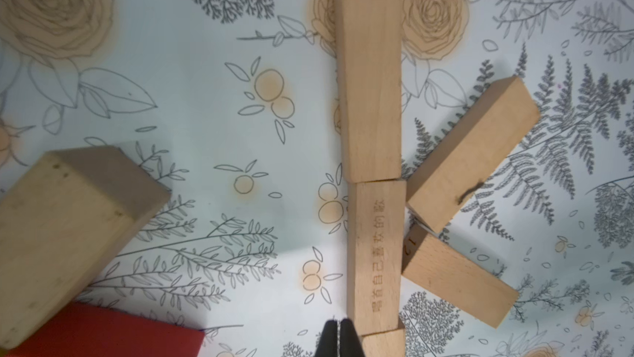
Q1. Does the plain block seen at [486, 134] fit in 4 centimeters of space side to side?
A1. yes

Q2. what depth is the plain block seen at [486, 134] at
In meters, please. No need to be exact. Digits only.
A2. 0.12

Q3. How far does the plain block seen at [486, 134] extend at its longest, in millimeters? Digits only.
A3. 76

